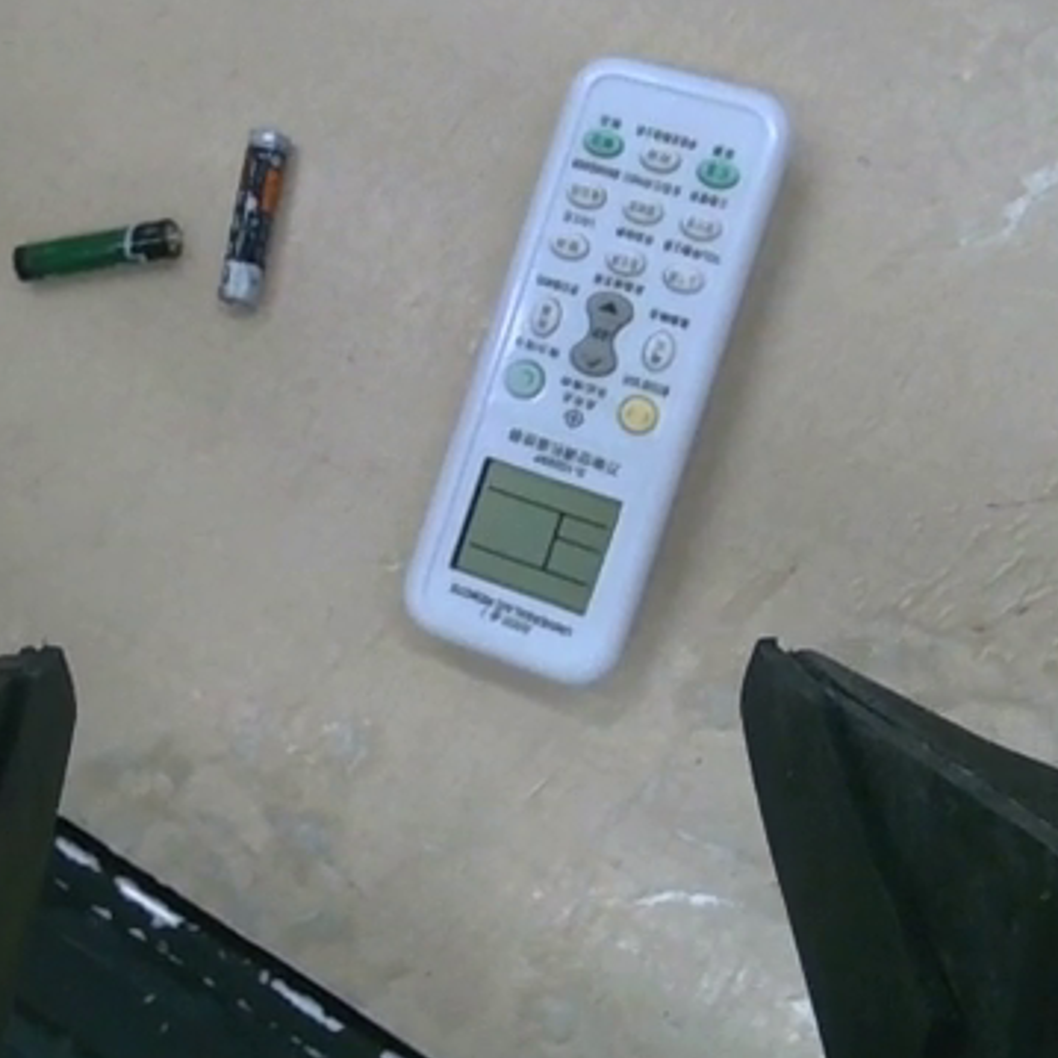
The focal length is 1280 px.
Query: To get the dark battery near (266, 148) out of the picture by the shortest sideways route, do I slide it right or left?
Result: Left.
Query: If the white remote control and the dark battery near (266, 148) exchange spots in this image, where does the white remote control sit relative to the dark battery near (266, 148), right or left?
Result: Left.
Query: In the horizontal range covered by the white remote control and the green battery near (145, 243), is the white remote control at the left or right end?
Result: Right.
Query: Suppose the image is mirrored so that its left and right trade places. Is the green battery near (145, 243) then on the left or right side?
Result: Right.
